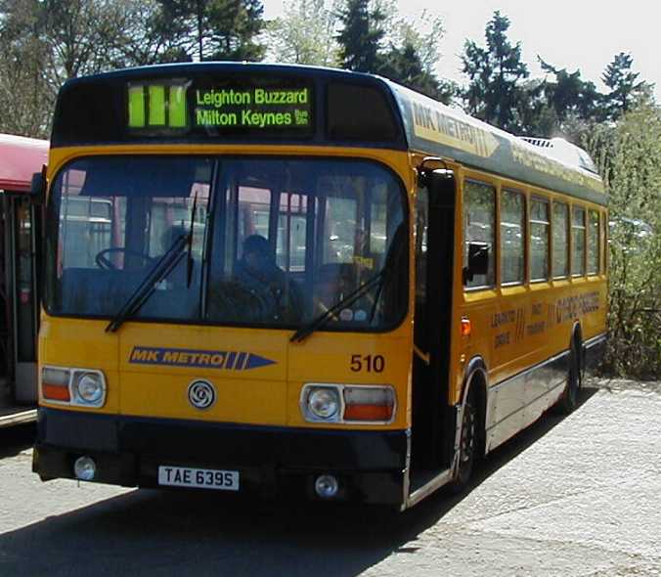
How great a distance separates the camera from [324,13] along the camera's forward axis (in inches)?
2274

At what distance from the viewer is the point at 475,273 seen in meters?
8.39

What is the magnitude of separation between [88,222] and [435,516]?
3.24 meters

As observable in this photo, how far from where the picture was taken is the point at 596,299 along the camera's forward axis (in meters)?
15.9

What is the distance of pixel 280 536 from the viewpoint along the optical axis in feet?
25.9

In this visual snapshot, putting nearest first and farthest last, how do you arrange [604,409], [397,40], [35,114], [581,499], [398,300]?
[398,300]
[581,499]
[604,409]
[35,114]
[397,40]

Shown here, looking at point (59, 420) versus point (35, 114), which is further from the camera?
point (35, 114)

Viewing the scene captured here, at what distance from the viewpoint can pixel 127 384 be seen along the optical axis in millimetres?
7453

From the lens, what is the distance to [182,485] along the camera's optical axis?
734cm

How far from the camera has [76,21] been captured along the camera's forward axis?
134 feet

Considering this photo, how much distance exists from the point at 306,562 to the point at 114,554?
1173 millimetres

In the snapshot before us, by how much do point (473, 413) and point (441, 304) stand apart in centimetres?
133

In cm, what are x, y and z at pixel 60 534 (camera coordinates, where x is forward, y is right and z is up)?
(780, -175, -160)

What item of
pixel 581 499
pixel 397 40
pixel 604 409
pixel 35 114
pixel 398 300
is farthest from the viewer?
pixel 397 40

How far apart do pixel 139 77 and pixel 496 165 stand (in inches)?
133

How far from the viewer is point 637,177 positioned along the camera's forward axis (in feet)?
64.7

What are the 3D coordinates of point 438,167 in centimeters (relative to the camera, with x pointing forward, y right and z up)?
(798, 72, 80)

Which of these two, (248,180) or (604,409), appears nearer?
(248,180)

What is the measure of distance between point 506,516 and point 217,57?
3908cm

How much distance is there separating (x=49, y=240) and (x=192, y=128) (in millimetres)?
1192

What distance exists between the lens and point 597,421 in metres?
13.9

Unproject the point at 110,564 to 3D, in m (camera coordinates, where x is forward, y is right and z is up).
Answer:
(7.06, -1.30, -1.62)

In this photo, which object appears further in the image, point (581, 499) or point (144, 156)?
point (581, 499)
